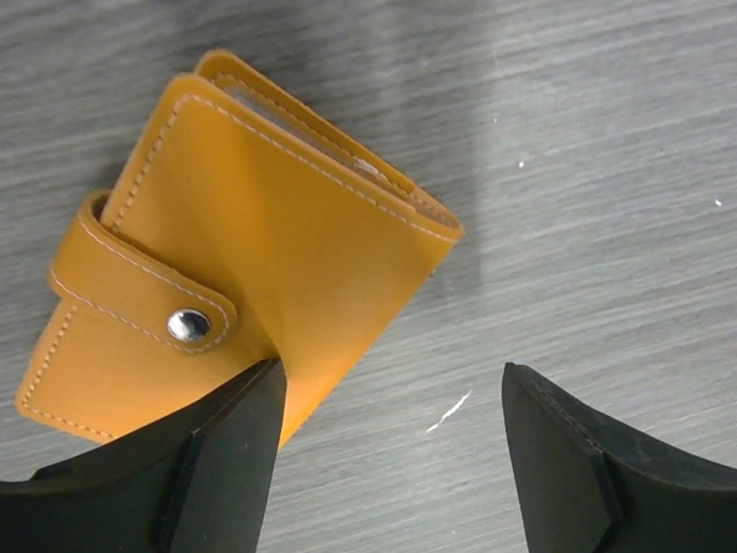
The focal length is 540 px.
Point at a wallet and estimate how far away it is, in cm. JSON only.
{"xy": [252, 254], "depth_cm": 12.2}
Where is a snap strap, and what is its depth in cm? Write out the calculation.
Location: (105, 274)
Edges: (68, 229), (202, 351)
Apparent span = √((202 − 68)² + (351 − 229)²) = 181 px
Actual span ≈ 3.9 cm
Depth = focal length × actual span ÷ apparent span = 540 × 3.9 ÷ 181 = 11.6 cm
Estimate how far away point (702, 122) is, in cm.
14.7
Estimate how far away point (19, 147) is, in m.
0.118
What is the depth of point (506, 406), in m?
0.141
